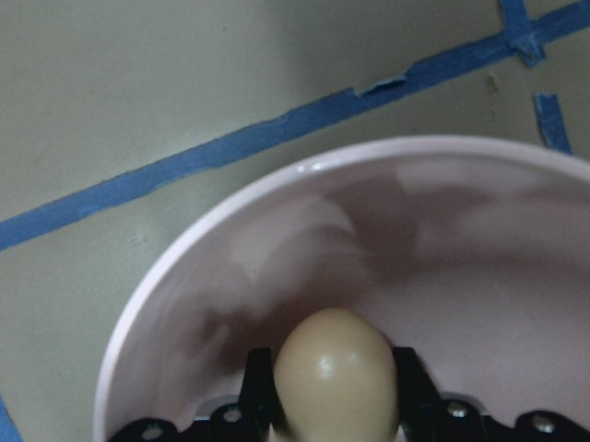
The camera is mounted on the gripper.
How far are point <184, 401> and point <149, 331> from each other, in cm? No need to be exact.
I get 3 cm.
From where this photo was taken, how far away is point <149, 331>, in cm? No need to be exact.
Estimated at 16 cm.
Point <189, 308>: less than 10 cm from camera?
no
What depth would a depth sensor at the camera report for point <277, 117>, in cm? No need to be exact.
I'd say 15 cm.
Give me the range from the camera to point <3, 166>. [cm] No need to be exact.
15 cm or so.
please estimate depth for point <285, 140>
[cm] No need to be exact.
The camera is 15 cm from point <285, 140>.
